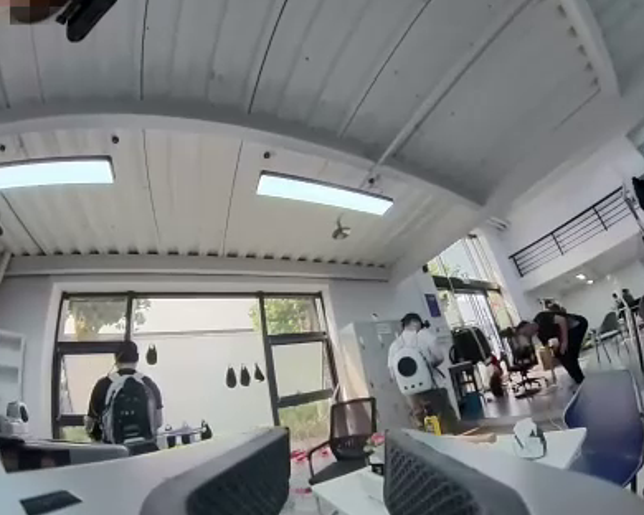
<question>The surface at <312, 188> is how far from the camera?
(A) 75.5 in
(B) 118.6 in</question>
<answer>(A) 75.5 in</answer>
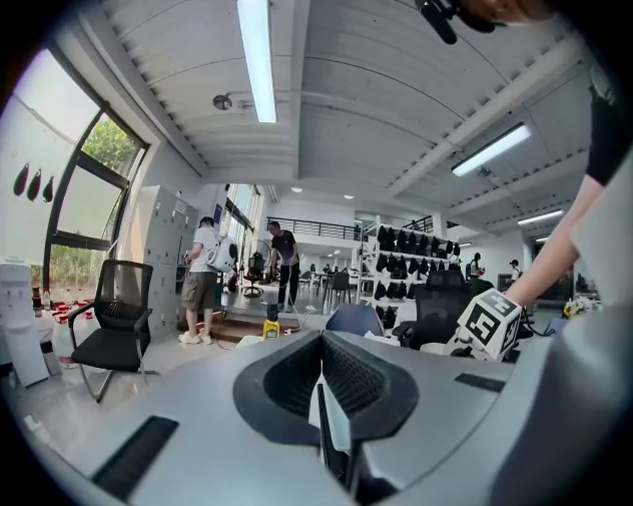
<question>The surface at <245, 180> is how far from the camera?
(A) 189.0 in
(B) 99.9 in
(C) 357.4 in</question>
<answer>(B) 99.9 in</answer>
